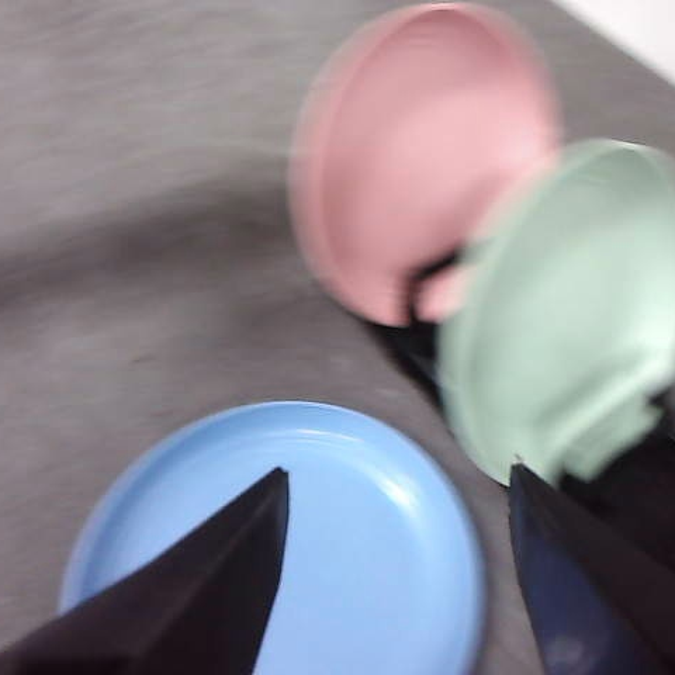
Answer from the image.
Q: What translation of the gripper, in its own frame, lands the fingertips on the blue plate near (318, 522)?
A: Left by 4.5 cm, down by 15.6 cm and forward by 19.2 cm
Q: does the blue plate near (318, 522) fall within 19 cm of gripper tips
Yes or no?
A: No
